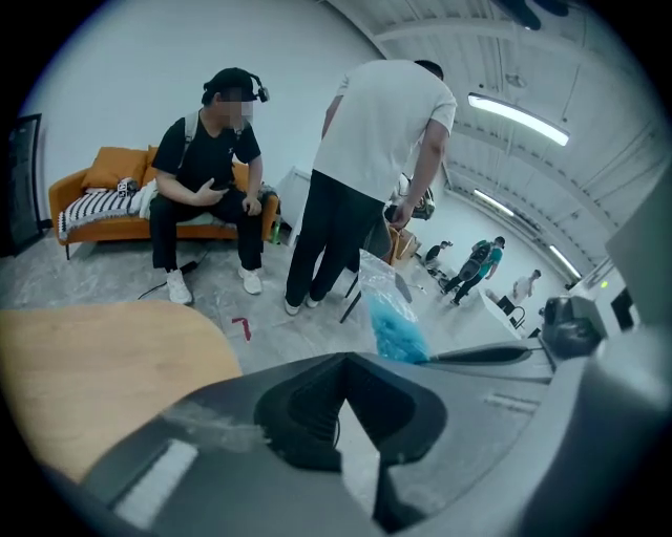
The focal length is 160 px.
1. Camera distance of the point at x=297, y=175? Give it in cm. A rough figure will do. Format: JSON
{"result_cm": 149}
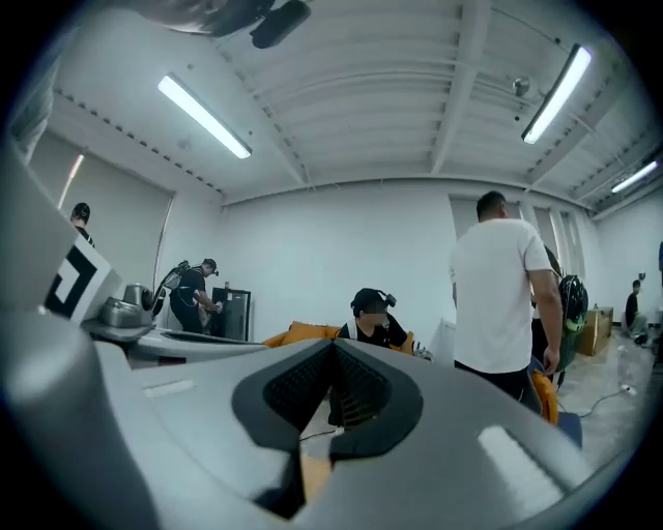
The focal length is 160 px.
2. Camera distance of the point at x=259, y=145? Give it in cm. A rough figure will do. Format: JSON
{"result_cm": 158}
